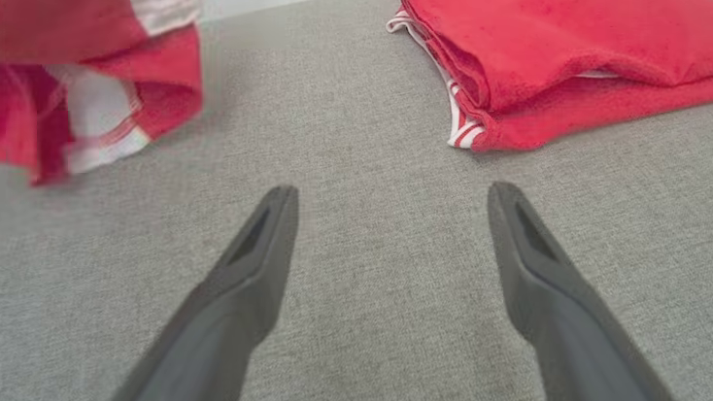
which one is more distant point x=687, y=323 or point x=34, y=210
Answer in a sentence. -> I think point x=34, y=210.
Given 10 cm, is point x=461, y=221 nearer the camera than that? (yes/no) -> No.
Along the viewing direction, how far away is point x=462, y=290 (cm)? Tell me briefly. -> Roughly 17.5 cm from the viewpoint.
Between point x=164, y=390 and point x=201, y=188, what's closest to the camera? Tell me briefly. -> point x=164, y=390
